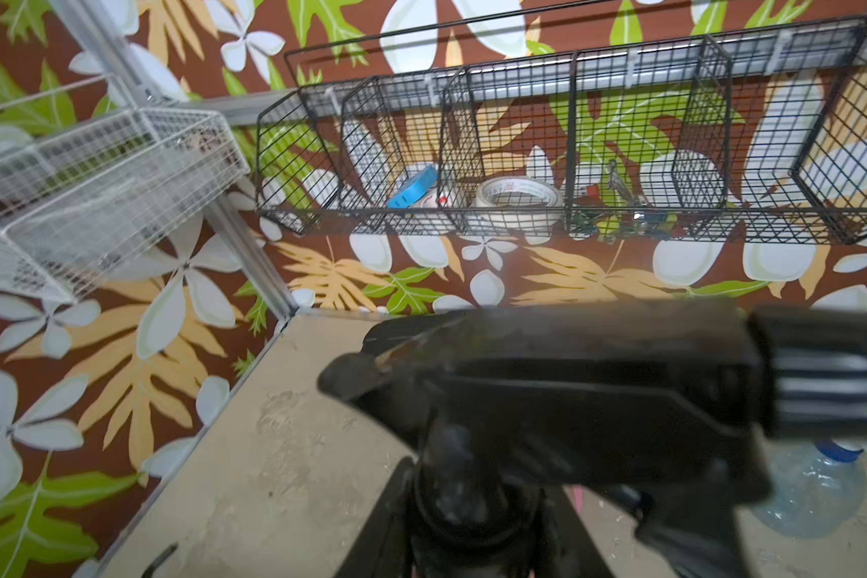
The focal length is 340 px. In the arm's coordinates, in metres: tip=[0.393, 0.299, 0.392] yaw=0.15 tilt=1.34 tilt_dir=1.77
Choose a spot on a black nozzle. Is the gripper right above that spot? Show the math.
Black nozzle: pixel (854, 370)
Spot straight below the gripper: (472, 478)
Gap right in the picture ≈ 0.063 m
Gap up in the picture ≈ -0.012 m, after correcting for the viewing angle (in raw pixels, the point is above the landing spot)
Picture right, in the arm's axes = (cos(yaw), sin(yaw)) = (cos(0.15), sin(0.15)) = (0.989, 0.149)
Picture up, in the arm's axes = (-sin(yaw), cos(yaw)) = (-0.149, 0.989)
Move = gap right × picture right + gap up × picture up = 0.063 × (0.989, 0.149) + (-0.012) × (-0.149, 0.989) = (0.064, -0.002) m
New position = tip + move = (0.393, 0.299) + (0.064, -0.002) = (0.457, 0.297) m
Length of the move = √(0.064² + (-0.002)²) = 0.064 m
Lined up (within 0.02 m)? 0.064 ≥ 0.02, so no
